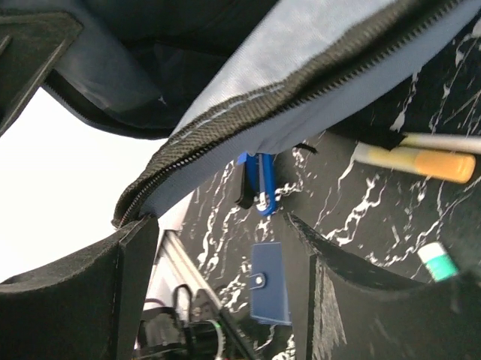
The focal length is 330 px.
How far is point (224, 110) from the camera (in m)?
0.117
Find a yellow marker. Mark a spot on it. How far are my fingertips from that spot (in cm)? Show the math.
Where the fingertips would meet: at (217, 221), depth ≈ 14.9 cm
Yellow marker: at (443, 165), depth ≈ 29.3 cm
Ahead = object depth - fingertip depth = 29.3 - 14.9 = 14.4 cm
Right of the fingertips ≈ 19.7 cm
Down from the fingertips ≈ -3.4 cm
Distance = sqrt(ahead^2 + right^2 + down^2) = sqrt(14.4^2 + 19.7^2 + (-3.4)^2) = 24.6 cm
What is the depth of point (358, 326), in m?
0.059
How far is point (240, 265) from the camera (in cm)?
52.2
